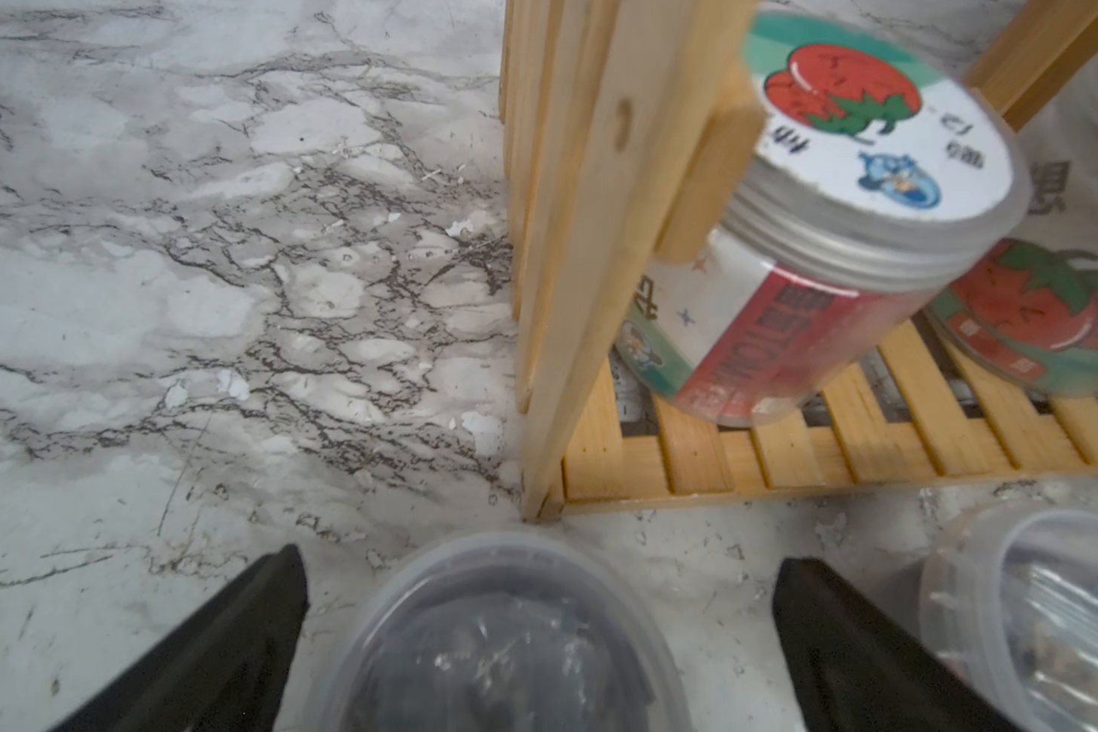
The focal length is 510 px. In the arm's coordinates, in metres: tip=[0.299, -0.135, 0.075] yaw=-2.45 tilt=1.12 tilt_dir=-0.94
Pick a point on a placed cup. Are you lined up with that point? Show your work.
Placed cup: pixel (496, 637)
Where the gripper would land if it went straight down: (532, 586)
Gap right in the picture ≈ -0.006 m
Gap up in the picture ≈ -0.008 m
Picture right, in the arm's axes = (cos(yaw), sin(yaw)) = (cos(-2.45), sin(-2.45)) = (-0.770, -0.638)
Picture up, in the arm's axes = (-sin(yaw), cos(yaw)) = (0.638, -0.770)
Move = gap right × picture right + gap up × picture up = -0.006 × (-0.770, -0.638) + (-0.008) × (0.638, -0.770) = (0.000, 0.010) m
Goal = tip + move = (0.299, -0.135) + (0.000, 0.010) = (0.299, -0.125) m
Distance to move = √(0.000² + 0.010²) = 0.010 m
Lined up (within 0.02 m)? 0.010 < 0.02, so yes
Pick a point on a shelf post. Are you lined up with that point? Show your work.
Shelf post: pixel (629, 147)
Where the gripper would land if it went straight down: (532, 586)
Gap right in the picture ≈ 0.000 m
Gap up in the picture ≈ 0.027 m
Picture right, in the arm's axes = (cos(yaw), sin(yaw)) = (cos(-2.45), sin(-2.45)) = (-0.770, -0.638)
Picture up, in the arm's axes = (-sin(yaw), cos(yaw)) = (0.638, -0.770)
Move = gap right × picture right + gap up × picture up = 0.000 × (-0.770, -0.638) + 0.027 × (0.638, -0.770) = (0.017, -0.021) m
Goal = tip + move = (0.299, -0.135) + (0.017, -0.021) = (0.316, -0.156) m
Distance to move = √(0.017² + (-0.021)²) = 0.027 m
Lined up (within 0.02 m)? 0.027 ≥ 0.02, so no
